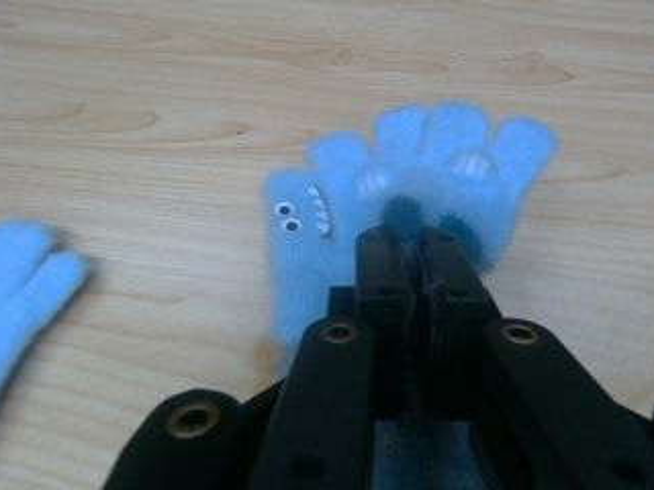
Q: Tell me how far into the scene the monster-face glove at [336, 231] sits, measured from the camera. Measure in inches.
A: 7.0
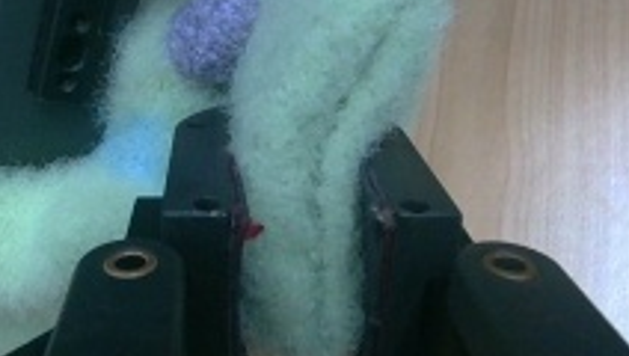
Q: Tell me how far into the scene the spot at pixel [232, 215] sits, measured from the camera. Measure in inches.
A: 2.9
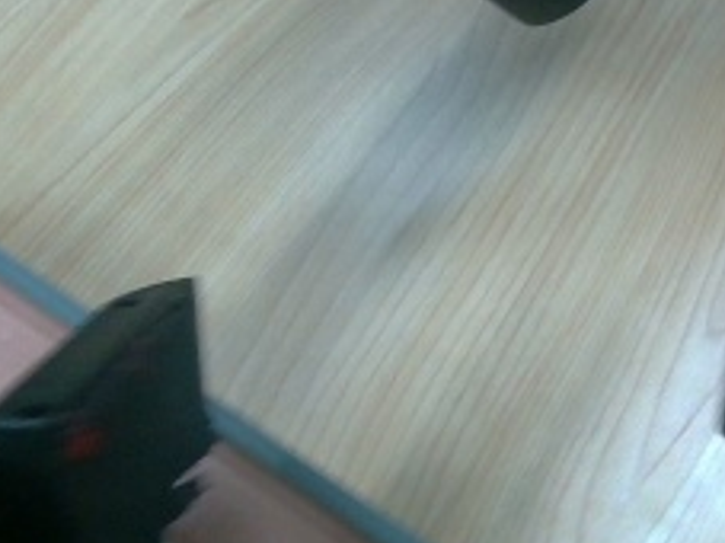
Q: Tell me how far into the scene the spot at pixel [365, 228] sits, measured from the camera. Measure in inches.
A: 9.2
